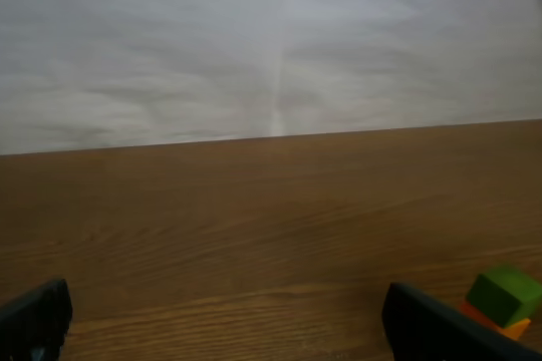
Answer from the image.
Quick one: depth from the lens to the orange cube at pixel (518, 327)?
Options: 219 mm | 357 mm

219 mm

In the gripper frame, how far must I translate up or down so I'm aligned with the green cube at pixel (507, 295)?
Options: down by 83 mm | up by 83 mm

down by 83 mm

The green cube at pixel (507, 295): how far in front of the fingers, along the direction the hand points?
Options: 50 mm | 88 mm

88 mm

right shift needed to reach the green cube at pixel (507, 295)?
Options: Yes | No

Yes

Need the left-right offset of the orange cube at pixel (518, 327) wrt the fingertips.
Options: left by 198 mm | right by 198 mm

right by 198 mm

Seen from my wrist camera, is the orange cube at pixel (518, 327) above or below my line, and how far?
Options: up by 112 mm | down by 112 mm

down by 112 mm

